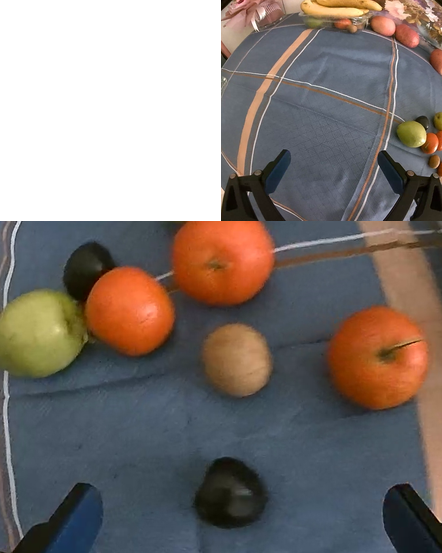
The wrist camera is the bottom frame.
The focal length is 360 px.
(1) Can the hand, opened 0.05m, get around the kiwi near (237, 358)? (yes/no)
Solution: yes
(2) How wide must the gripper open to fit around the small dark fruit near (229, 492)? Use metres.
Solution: roughly 0.025m
